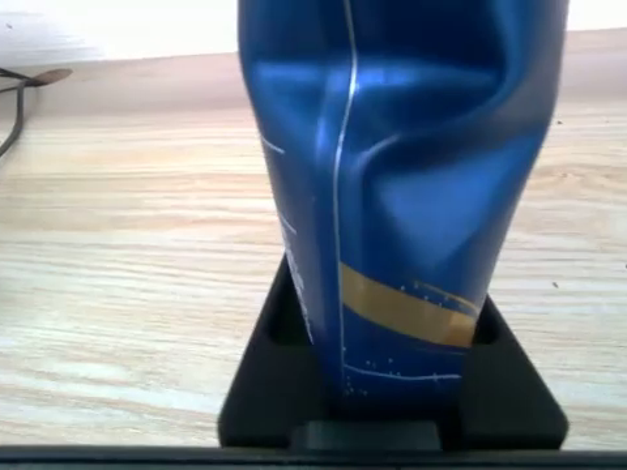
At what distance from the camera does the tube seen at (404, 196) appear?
5 centimetres.
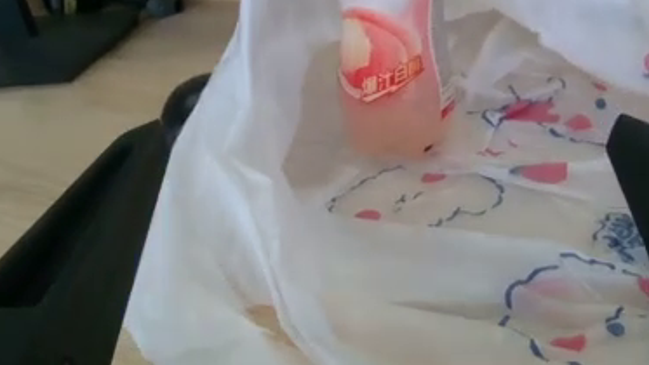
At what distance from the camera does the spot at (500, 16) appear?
37 centimetres.
